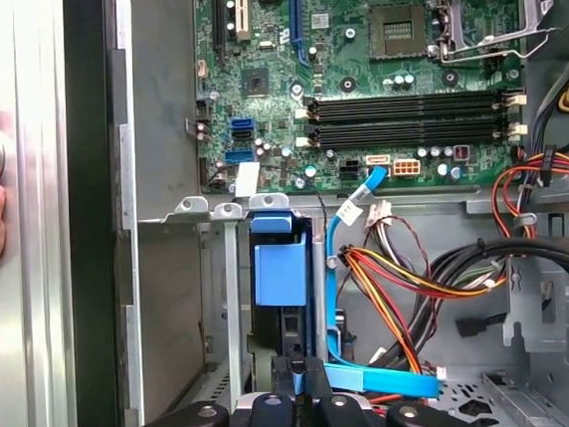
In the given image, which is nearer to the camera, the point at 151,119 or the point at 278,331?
the point at 278,331

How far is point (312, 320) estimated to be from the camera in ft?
0.58

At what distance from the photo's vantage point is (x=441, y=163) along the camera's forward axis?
29.6 centimetres

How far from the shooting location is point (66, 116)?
0.16 m

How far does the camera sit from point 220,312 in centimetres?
32.8

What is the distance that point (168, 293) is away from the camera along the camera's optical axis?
25.4cm

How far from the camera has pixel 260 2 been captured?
31.5 centimetres

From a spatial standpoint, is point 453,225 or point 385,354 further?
point 453,225

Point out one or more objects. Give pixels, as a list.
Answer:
- blue flat data cable (375,381)

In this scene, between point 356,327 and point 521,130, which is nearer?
point 521,130

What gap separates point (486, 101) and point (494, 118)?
1.4cm

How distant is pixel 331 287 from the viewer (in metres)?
0.25

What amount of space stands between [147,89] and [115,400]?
175 mm

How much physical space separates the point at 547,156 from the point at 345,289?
0.546 feet

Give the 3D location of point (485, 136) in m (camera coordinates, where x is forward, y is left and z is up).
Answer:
(0.289, -0.146, 0.056)

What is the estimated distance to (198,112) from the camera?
311 millimetres

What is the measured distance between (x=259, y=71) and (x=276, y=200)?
7.18 inches

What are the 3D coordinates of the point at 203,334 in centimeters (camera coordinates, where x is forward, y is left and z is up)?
(32.2, 6.7, -10.1)
